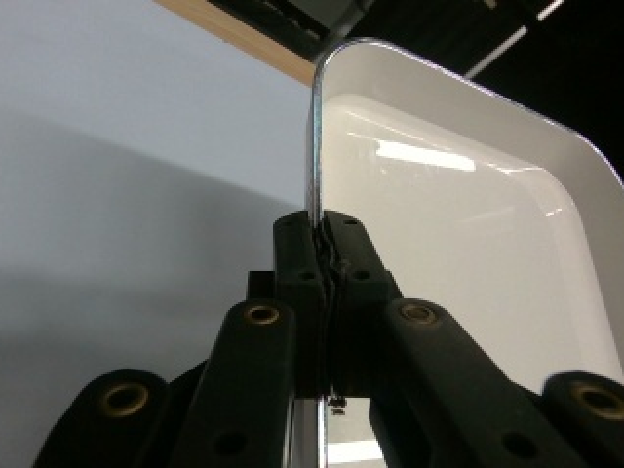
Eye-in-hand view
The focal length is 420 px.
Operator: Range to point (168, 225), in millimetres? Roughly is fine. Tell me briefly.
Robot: That's 207 millimeters.
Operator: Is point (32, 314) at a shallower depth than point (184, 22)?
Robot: yep
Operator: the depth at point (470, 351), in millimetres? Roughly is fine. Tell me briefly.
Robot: Approximately 65 millimeters.
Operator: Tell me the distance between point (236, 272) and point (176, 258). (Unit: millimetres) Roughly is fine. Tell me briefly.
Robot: About 34 millimeters apart.
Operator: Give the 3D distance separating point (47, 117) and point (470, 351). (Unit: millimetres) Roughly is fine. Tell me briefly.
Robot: About 210 millimeters apart.
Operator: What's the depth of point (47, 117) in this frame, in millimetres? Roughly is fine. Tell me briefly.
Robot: About 192 millimeters.
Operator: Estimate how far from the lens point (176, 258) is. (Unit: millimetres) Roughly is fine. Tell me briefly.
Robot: 199 millimeters.
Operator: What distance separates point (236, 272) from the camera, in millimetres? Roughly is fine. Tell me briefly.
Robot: About 221 millimeters from the camera.
